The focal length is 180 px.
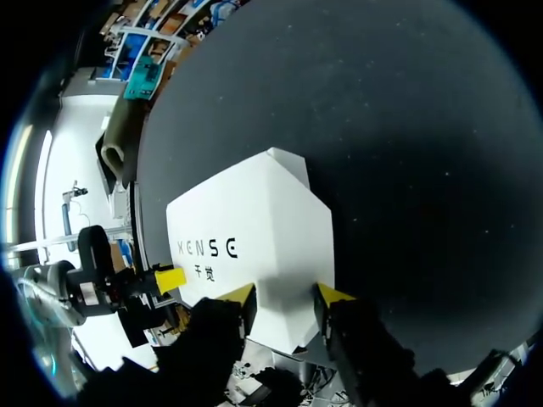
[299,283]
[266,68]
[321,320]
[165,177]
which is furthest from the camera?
[165,177]

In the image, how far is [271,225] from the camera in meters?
0.100

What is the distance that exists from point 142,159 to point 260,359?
6.583 ft

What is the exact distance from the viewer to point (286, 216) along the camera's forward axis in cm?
10.4

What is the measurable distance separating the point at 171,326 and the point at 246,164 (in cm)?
252.9

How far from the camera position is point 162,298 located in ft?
3.608

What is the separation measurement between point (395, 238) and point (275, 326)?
4.10 inches

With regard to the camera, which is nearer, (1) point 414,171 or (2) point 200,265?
(1) point 414,171

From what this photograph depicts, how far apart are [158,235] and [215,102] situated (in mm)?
364

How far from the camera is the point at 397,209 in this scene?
0.102 meters

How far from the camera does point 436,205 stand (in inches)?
3.34

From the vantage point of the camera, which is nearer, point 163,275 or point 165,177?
point 163,275

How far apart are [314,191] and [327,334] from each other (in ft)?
0.334

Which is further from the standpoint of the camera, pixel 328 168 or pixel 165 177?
pixel 165 177

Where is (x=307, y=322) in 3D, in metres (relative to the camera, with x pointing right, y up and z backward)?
(0.017, -0.076, -0.111)

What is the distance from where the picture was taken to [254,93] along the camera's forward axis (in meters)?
0.165

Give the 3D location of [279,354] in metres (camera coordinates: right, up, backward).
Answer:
(-0.020, -0.782, -0.787)

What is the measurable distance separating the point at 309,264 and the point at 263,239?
33 mm

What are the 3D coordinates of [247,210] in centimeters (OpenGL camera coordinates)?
(-2.2, 0.4, -11.0)

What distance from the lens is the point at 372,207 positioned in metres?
0.112

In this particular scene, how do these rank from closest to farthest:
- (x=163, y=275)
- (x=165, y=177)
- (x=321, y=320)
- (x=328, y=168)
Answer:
(x=321, y=320)
(x=328, y=168)
(x=163, y=275)
(x=165, y=177)

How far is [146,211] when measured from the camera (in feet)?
1.530

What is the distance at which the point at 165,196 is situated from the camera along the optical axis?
33.0 centimetres
